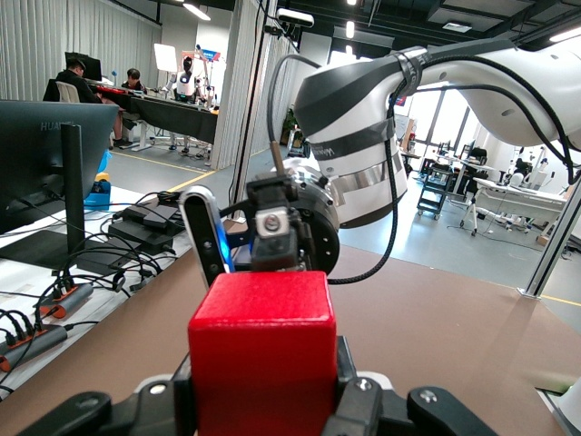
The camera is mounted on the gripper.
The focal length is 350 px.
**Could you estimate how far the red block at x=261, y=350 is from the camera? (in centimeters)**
11.9

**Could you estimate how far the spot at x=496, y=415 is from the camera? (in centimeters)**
69.2

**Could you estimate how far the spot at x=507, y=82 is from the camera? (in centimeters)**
39.3

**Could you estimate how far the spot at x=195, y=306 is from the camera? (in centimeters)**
83.6

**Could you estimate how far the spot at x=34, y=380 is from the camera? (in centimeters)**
55.5

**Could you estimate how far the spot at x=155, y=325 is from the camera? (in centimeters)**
74.1

